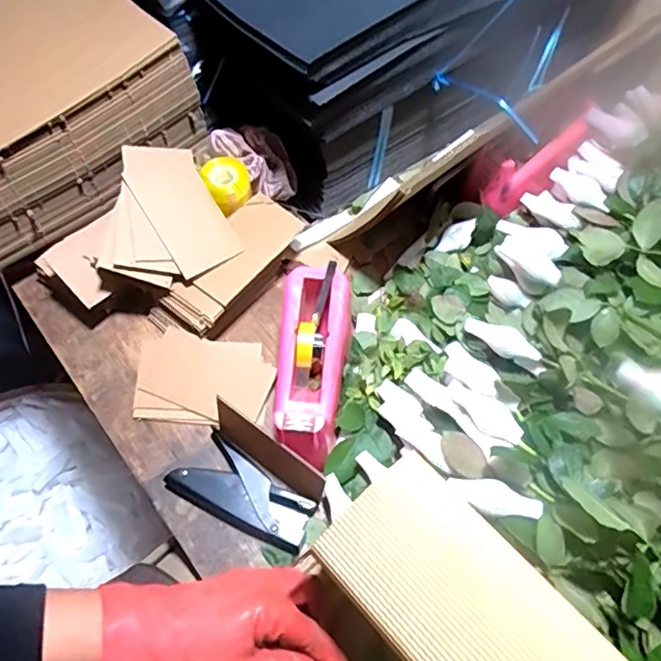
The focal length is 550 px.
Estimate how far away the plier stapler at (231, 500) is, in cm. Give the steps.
Edge pixels: (167, 472), (299, 552)
Actual size ≈ 15.7 cm
Size in the image = sqrt((299 - 167)^2 + (552 - 472)^2) = 154 px
Distance = focal length * actual size / size in the image = 550 * 15.7 / 154 = 56.1 cm
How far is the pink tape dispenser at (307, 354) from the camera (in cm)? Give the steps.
Edge pixels: (333, 261), (311, 466)
Actual size ≈ 21.7 cm
Size in the image = sqrt((333 - 311)^2 + (466 - 261)^2) = 206 px
Distance = focal length * actual size / size in the image = 550 * 21.7 / 206 = 57.9 cm
